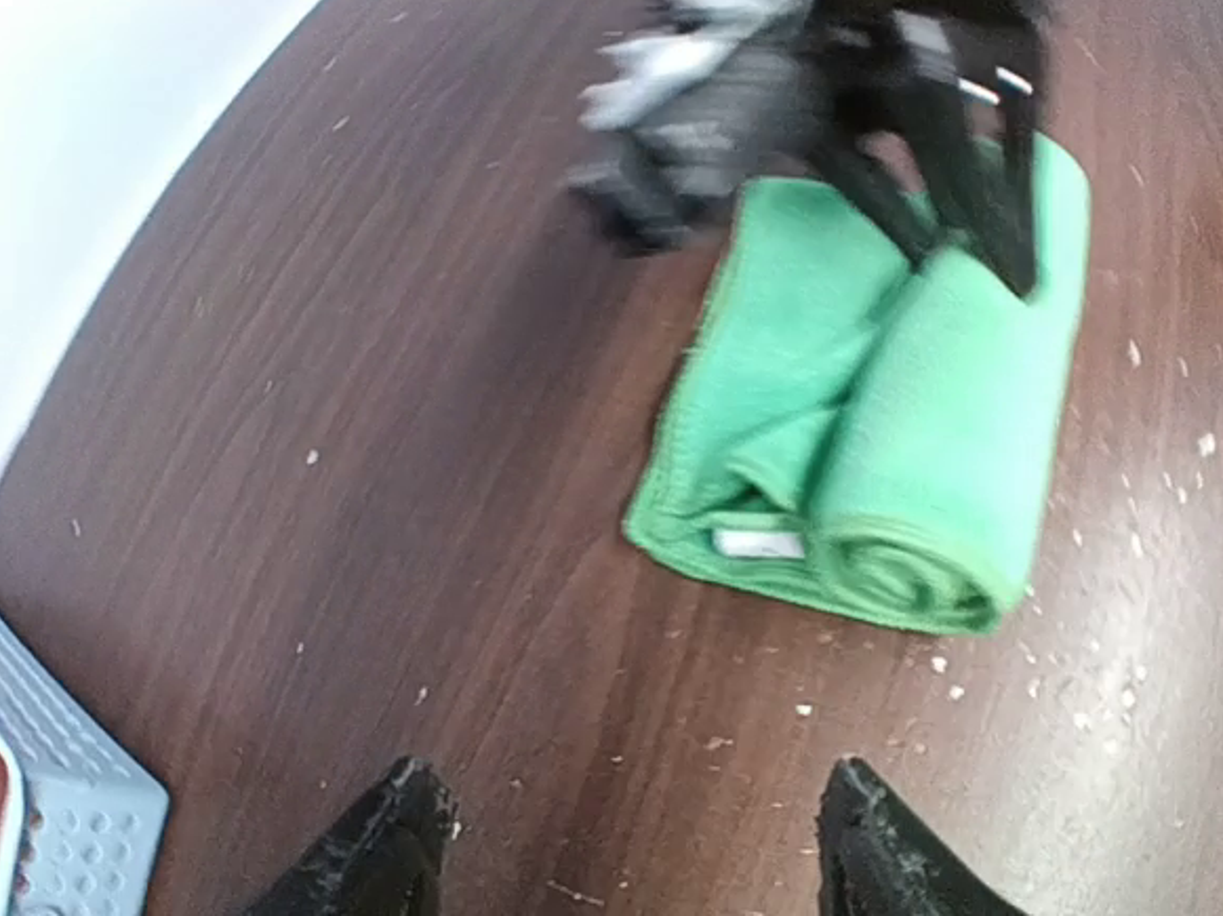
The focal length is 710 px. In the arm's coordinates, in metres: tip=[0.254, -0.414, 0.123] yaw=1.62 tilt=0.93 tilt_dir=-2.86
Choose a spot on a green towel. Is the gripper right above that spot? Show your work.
Green towel: pixel (857, 436)
Going straight down, the gripper lands at: (739, 779)
Gap right in the picture: about 0.042 m
Gap up in the picture: about 0.080 m
Picture right, in the arm's axes = (cos(yaw), sin(yaw)) = (cos(1.62), sin(1.62)) = (-0.049, 0.999)
Picture up, in the arm's axes = (-sin(yaw), cos(yaw)) = (-0.999, -0.049)
Move = gap right * picture right + gap up * picture up = 0.042 * (-0.049, 0.999) + 0.080 * (-0.999, -0.049) = (-0.082, 0.038) m
New position = tip + move = (0.254, -0.414) + (-0.082, 0.038) = (0.172, -0.376) m
Length of the move = sqrt((-0.082)^2 + 0.038^2) = 0.090 m
Lined up (within 0.02 m)? 0.090 >= 0.02, so no
